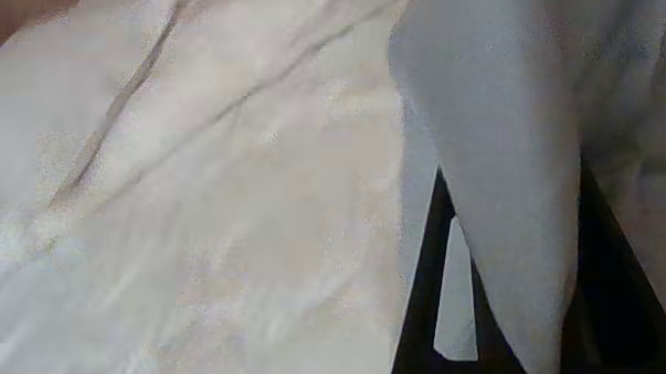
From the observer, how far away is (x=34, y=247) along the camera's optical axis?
1.428 metres

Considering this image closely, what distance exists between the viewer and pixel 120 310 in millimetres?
1076

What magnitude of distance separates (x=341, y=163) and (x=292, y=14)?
9.30 inches

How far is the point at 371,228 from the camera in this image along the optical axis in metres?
0.710

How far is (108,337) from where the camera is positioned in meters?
1.060

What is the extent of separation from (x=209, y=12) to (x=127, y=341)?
48.5cm

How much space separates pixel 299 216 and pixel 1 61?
948mm

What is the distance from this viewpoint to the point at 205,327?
2.864ft

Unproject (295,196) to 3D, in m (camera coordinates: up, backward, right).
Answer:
(-0.012, -0.862, -0.041)

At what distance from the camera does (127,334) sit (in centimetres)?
102.2

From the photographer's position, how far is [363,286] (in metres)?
0.674

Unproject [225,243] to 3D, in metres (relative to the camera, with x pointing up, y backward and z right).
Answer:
(-0.071, -0.941, -0.131)

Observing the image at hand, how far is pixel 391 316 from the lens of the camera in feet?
2.041

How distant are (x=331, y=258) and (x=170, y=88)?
537 millimetres

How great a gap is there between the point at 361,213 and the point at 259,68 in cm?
36.8

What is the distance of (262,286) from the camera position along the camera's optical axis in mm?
820

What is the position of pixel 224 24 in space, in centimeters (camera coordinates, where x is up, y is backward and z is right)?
(23.0, -104.4, -14.8)
